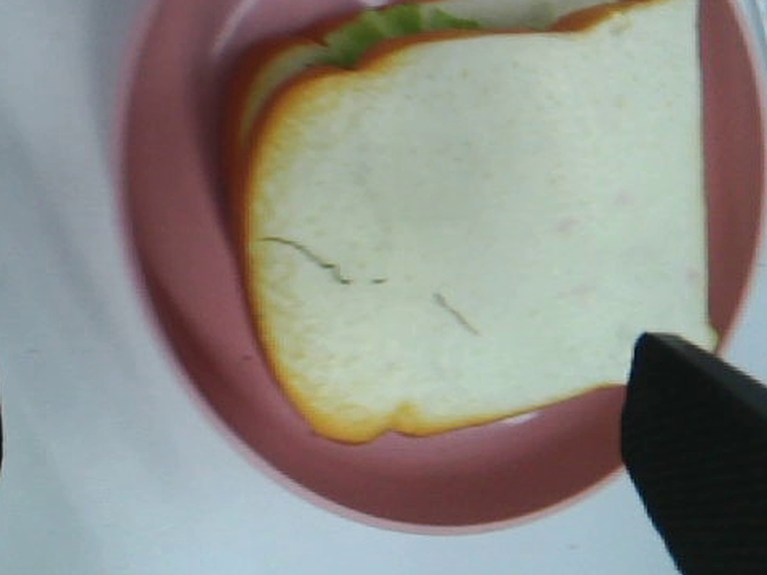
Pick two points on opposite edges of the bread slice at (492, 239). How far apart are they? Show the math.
Actual size ≈ 10.9 cm
Opposite edges: (449, 32), (528, 409)
Apparent size = sqrt((528 - 449)^2 + (409 - 32)^2) = 385 px
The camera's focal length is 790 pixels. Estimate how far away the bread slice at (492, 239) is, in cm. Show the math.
Depth = focal length * actual size / apparent size = 790 * 10.9 / 385 = 22.4 cm
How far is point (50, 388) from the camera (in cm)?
23.0
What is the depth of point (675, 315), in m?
0.237
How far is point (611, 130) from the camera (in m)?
0.223
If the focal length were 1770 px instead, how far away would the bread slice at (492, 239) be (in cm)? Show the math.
Depth = focal length * actual size / apparent size = 1770 * 10.9 / 385 = 50.1 cm
